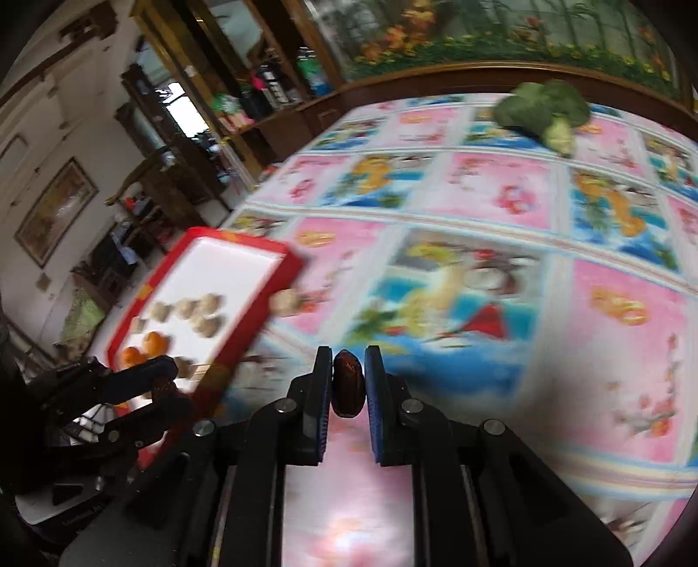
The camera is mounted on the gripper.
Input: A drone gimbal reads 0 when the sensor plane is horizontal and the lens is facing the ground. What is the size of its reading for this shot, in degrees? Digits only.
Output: 45
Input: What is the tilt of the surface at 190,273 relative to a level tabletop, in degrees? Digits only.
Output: 3
